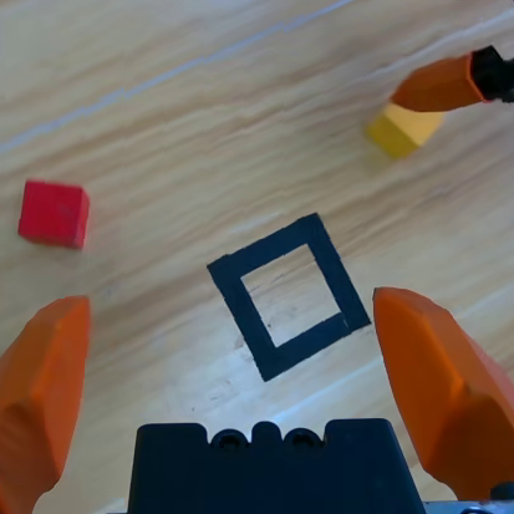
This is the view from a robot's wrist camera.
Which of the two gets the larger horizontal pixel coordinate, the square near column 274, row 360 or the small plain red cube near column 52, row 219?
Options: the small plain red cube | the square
the square

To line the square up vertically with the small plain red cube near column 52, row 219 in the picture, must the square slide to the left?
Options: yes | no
yes

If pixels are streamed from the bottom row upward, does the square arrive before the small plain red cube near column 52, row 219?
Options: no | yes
yes

